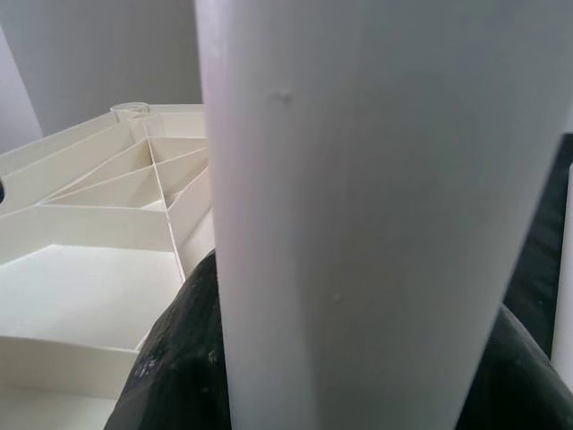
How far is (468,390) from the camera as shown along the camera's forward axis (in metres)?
0.06

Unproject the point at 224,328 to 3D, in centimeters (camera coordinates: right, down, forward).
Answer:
(-1.0, 2.0, 6.1)

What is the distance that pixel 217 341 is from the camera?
0.194 feet

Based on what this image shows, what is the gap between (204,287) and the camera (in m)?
0.07

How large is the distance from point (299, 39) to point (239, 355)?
47 millimetres

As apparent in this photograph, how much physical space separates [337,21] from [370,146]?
1.5 cm

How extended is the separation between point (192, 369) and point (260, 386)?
0.01 meters

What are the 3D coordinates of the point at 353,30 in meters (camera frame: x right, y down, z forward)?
(0.008, -0.020, 0.041)

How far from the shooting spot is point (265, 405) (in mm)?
58

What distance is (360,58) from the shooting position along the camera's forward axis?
0.04 m

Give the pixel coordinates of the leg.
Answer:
(376, 215)

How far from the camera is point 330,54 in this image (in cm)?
4.3

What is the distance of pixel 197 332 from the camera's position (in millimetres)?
59

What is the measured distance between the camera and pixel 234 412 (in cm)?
6.1

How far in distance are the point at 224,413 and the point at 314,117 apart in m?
0.05
